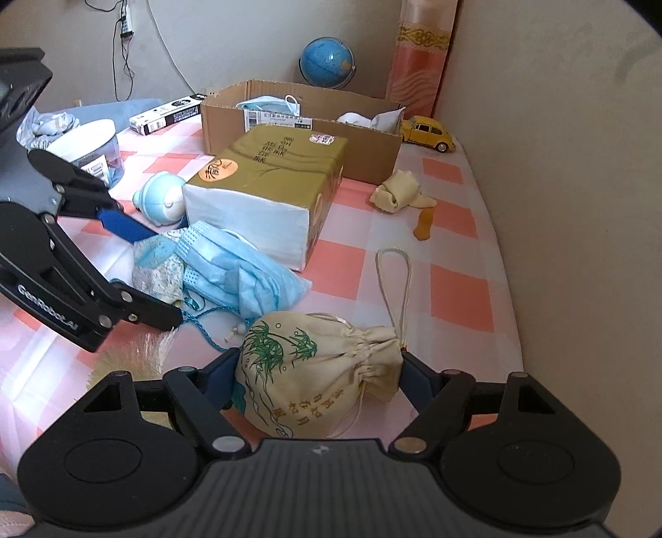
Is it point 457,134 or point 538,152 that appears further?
point 457,134

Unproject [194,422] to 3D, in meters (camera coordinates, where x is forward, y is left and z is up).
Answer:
(0.062, 0.029, -0.032)

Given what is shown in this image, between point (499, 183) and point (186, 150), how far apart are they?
15.62 inches

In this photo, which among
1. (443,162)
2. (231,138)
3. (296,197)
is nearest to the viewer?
(296,197)

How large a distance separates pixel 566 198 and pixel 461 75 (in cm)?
53.9

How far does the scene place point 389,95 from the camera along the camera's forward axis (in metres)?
0.769

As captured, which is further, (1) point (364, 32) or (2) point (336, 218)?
(1) point (364, 32)

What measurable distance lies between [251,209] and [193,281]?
6.2 cm

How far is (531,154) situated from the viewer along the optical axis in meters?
0.239

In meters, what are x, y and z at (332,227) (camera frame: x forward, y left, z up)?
(0.267, -0.011, 0.050)

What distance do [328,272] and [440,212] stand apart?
0.157m

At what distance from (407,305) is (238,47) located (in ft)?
4.597

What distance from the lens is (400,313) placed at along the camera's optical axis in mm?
211

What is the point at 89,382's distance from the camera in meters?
0.147

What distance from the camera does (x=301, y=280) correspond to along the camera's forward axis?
0.676 feet

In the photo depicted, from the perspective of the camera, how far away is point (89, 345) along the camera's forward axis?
4.30 inches

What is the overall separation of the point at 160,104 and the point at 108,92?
99.1cm

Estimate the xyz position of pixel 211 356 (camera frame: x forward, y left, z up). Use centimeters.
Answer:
(17.5, 6.6, -4.4)

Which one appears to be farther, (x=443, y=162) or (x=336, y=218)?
(x=443, y=162)

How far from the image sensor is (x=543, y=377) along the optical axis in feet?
0.554

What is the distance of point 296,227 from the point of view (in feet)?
0.647

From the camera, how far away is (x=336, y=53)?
0.866 metres

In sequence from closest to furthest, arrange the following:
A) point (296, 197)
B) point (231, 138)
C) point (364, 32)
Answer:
point (296, 197), point (231, 138), point (364, 32)
